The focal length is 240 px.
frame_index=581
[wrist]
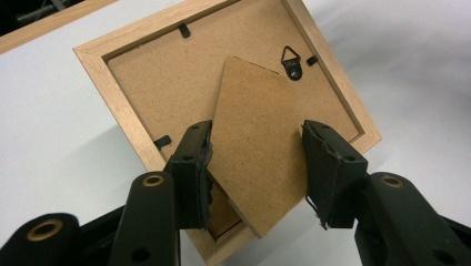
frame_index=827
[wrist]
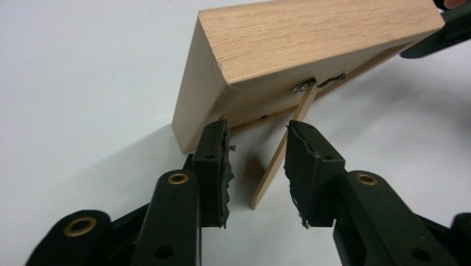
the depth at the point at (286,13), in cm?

9.1 centimeters

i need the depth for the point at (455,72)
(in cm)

30.2 centimeters

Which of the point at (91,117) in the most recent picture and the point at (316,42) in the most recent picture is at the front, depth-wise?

the point at (316,42) in the most recent picture

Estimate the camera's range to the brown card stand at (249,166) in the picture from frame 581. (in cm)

8.4 centimeters

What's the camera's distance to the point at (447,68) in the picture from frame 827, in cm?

30.4 centimeters

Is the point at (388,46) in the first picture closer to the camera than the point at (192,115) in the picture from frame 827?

no

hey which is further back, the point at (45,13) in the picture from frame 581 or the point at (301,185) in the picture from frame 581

the point at (45,13) in the picture from frame 581

